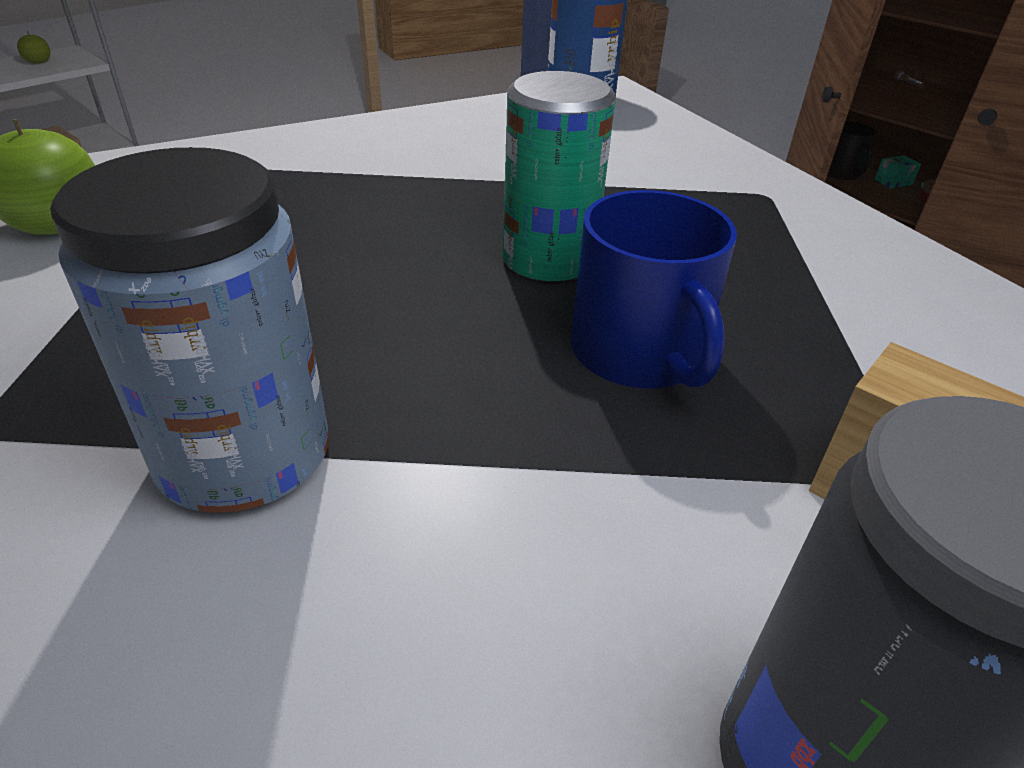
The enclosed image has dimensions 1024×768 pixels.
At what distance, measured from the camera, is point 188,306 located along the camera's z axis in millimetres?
257

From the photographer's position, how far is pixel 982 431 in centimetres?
17.3

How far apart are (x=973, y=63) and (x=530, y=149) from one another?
63.34 inches

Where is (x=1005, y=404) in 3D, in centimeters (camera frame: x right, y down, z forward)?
(12.4, 0.5, 18.1)

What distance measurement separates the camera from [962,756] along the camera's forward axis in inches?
6.60

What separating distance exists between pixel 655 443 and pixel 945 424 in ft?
0.679

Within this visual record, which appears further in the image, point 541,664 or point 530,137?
point 530,137

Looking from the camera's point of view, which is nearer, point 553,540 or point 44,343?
point 553,540

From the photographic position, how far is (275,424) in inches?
12.20

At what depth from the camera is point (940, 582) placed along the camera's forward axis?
5.82 inches

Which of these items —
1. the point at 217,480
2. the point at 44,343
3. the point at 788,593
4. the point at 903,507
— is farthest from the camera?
the point at 44,343

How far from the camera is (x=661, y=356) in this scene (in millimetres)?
397

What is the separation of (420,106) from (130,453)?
50.8cm

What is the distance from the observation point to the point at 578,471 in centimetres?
36.2

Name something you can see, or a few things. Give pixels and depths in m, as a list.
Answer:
- jar (198, 321): 0.262 m
- mug (651, 297): 0.373 m

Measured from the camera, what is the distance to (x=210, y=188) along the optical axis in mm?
270

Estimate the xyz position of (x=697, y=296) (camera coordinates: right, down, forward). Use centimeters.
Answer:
(9.2, -4.3, 35.7)

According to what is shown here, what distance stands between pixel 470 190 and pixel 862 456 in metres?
0.476
